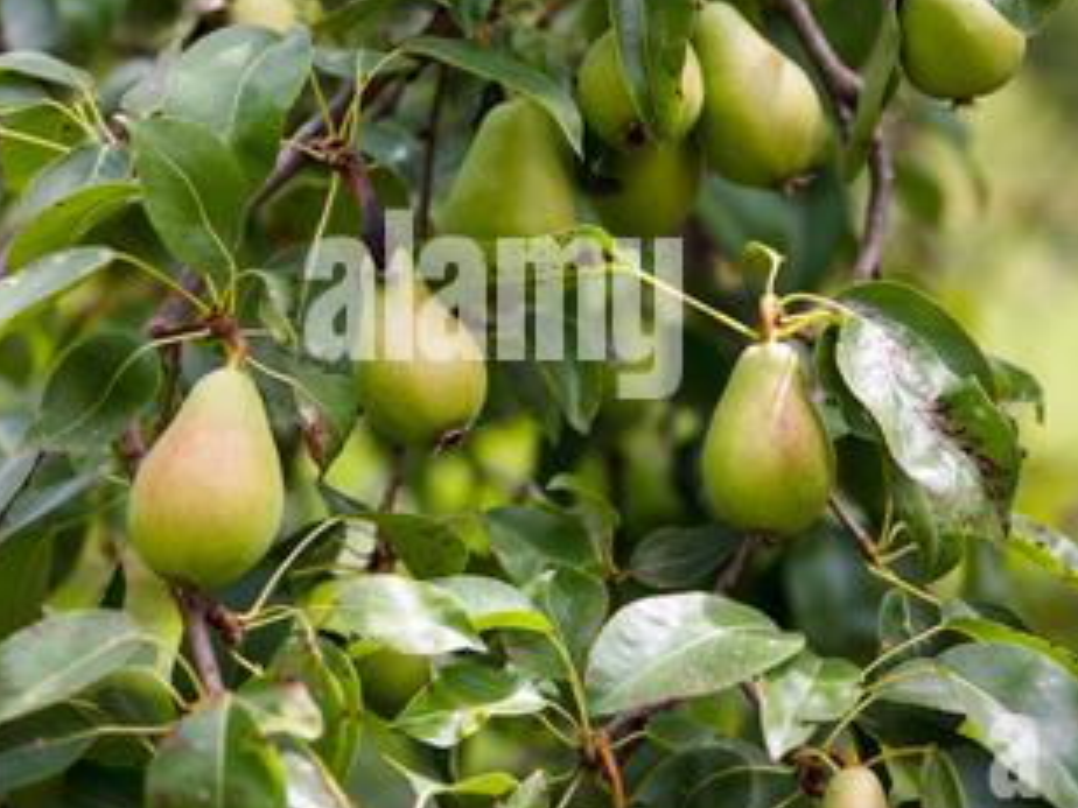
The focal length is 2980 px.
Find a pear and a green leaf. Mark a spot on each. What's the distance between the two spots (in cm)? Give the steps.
Pear: at (211, 487), depth ≈ 104.4 cm
Green leaf: at (1023, 722), depth ≈ 105.7 cm
Gap across the image ≈ 29.9 cm
Depth gap = 105.7 - 104.4 = 1.3 cm
Straight-line distance = √(gap across the image² + depth gap²) = √(29.9² + 1.3²) = 29.9 cm
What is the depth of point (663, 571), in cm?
125.1
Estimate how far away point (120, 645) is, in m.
1.030
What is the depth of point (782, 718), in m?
1.067
